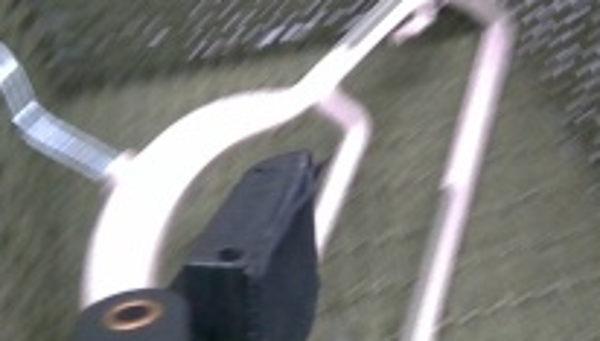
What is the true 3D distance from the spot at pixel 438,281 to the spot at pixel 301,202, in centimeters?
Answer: 19.7
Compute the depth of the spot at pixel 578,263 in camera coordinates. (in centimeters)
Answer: 27.0
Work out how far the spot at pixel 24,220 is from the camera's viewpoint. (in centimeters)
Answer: 27.3
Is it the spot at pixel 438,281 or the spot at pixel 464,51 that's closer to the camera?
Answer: spot at pixel 438,281
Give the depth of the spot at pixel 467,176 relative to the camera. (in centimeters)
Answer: 29.9
